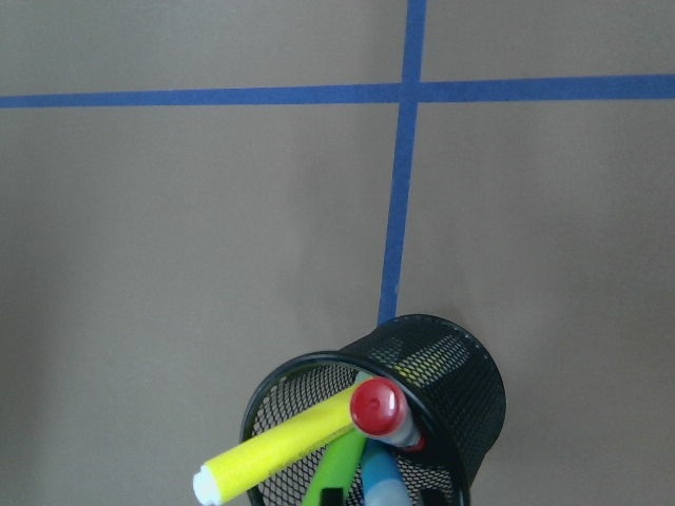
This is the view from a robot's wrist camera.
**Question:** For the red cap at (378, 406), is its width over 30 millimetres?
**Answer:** No

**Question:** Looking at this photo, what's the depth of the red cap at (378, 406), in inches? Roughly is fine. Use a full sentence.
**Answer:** From the viewpoint of this photo, the red cap at (378, 406) is 7 inches away.

